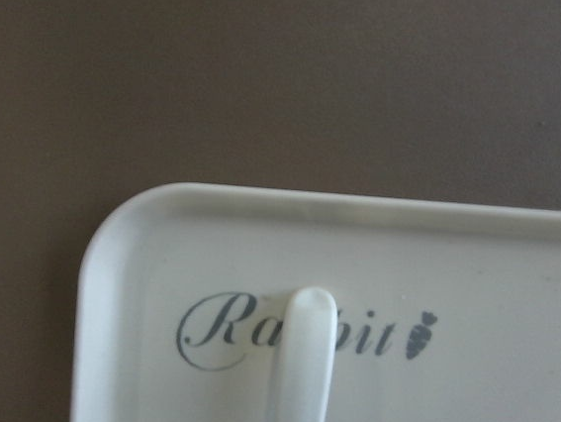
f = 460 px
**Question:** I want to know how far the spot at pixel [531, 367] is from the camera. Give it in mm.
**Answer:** 152

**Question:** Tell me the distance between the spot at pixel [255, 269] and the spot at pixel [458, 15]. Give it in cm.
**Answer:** 11.0

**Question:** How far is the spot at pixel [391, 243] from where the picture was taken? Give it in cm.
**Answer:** 15.3

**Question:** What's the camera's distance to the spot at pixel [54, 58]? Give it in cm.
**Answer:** 16.0

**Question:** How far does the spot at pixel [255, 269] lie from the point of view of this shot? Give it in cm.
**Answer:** 15.5

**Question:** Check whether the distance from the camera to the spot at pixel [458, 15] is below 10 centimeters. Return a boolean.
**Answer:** False

